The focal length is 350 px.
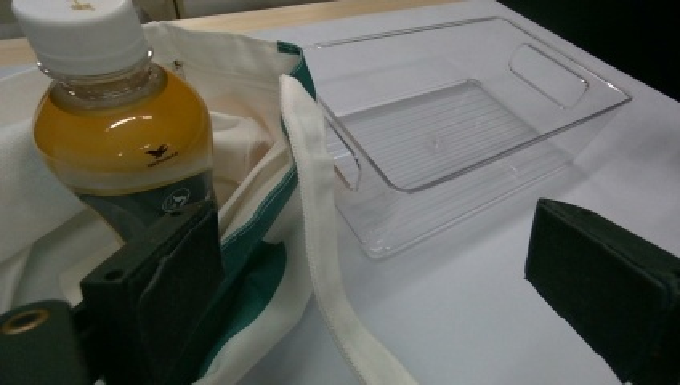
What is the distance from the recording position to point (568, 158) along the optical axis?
0.35 m

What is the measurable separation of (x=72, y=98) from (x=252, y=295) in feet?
0.33

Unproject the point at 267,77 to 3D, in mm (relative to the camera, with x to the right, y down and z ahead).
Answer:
(-45, -71, 215)

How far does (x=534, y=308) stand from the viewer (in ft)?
0.79

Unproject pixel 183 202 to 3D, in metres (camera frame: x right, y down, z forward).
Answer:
(-0.063, 0.004, 0.140)

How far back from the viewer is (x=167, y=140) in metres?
0.12

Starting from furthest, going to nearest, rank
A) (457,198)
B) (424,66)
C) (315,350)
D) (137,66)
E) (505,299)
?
(424,66) > (457,198) > (505,299) > (315,350) > (137,66)

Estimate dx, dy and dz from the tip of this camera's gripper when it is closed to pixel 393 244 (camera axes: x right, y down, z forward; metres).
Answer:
(0.030, 0.031, 0.144)

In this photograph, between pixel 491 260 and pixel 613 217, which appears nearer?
pixel 491 260

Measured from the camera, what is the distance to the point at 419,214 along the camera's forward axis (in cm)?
27.8

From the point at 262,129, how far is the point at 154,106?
0.12m

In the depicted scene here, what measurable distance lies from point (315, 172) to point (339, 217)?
0.384 ft

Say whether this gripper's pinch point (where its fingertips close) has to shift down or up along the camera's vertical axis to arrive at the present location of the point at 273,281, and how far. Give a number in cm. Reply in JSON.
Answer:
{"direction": "down", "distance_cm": 3.6}

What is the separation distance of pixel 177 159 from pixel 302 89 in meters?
0.08

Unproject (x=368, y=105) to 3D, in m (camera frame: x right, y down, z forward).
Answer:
(0.028, -0.090, 0.358)

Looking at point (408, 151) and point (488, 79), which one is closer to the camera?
point (408, 151)

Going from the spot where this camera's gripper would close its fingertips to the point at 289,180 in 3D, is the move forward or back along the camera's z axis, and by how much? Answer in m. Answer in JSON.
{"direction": "forward", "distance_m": 0.047}

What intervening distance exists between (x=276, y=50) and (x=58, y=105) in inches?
4.69

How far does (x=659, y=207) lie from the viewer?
1.061ft

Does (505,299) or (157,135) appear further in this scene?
(505,299)

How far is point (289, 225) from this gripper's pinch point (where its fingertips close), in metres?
0.08

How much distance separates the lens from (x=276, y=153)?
0.19m

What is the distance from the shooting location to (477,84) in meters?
0.41

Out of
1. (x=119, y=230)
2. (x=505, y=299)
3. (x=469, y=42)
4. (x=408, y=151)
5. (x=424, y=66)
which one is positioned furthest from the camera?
(x=469, y=42)

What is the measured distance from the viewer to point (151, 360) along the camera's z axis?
0.199ft

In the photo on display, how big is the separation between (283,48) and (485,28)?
0.37m

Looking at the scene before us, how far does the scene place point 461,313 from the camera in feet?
0.76
